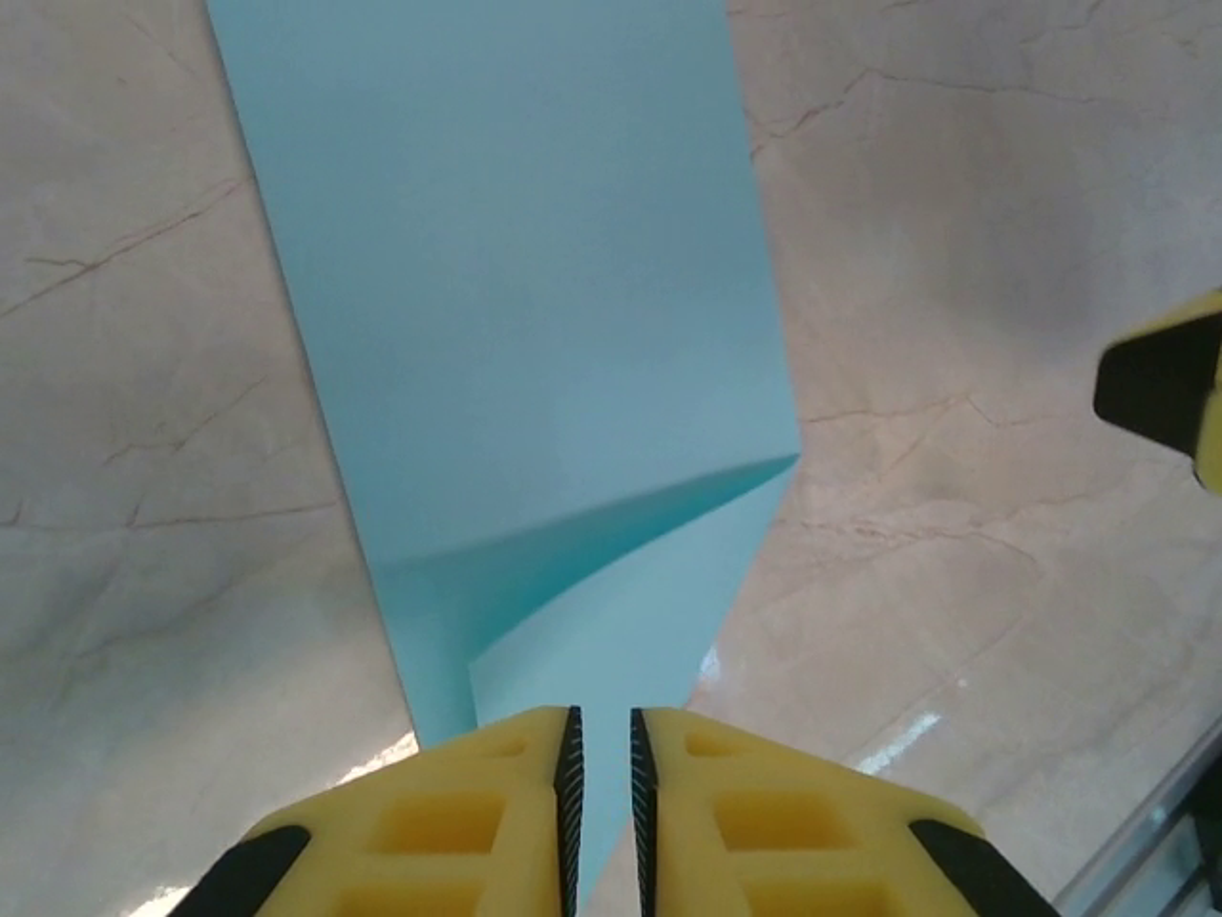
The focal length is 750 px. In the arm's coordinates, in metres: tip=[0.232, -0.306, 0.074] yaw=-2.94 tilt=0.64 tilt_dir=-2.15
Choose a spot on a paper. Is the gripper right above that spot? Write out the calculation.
Paper: at (514, 344)
Going straight down, the gripper lands at: (466, 643)
Offset right in the picture ≈ 0.009 m
Offset up in the picture ≈ 0.056 m
Picture right, in the arm's axes = (cos(yaw), sin(yaw)) = (cos(-2.94), sin(-2.94)) = (-0.980, -0.200)
Picture up, in the arm's axes = (-sin(yaw), cos(yaw)) = (0.200, -0.980)
Move = offset right · picture right + offset up · picture up = 0.009 · (-0.980, -0.200) + 0.056 · (0.200, -0.980) = (0.002, -0.057) m
Target = tip + move = (0.232, -0.306) + (0.002, -0.057) = (0.234, -0.363) m
Length of the move = √(0.002² + (-0.057)²) = 0.057 m
Lined up (within 0.02 m)? 0.057 ≥ 0.02, so no
